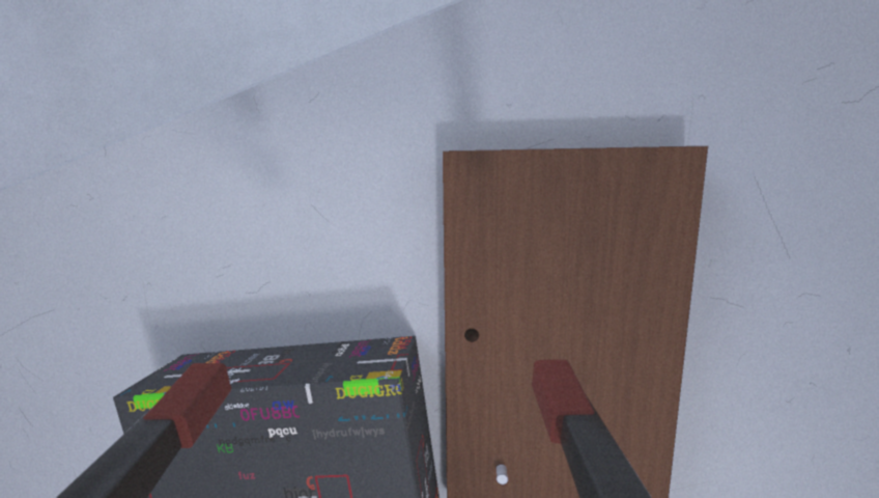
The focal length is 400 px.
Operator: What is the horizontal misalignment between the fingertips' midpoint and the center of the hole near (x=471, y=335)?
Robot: around 0.03 metres
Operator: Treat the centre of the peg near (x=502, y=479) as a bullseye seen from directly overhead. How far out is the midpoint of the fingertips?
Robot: around 0.09 metres
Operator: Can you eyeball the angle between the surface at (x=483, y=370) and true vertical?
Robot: around 90°
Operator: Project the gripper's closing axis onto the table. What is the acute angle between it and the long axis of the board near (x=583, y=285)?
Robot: around 89°
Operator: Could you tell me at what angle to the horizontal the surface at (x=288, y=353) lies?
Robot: around 90°
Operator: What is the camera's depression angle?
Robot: around 77°
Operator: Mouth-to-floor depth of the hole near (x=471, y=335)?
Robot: around 0.01 metres
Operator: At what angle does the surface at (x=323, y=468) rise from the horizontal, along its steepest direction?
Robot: around 0°
